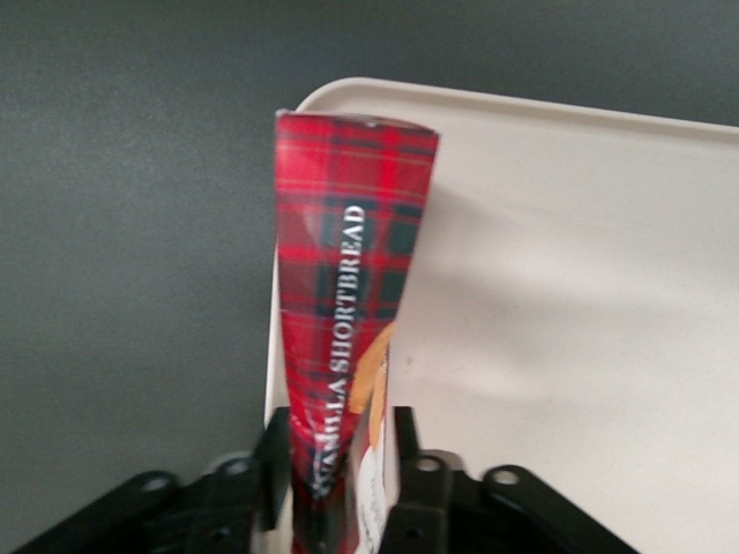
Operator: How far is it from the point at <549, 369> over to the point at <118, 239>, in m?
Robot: 0.22
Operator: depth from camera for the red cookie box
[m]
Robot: 0.10
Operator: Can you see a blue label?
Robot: no
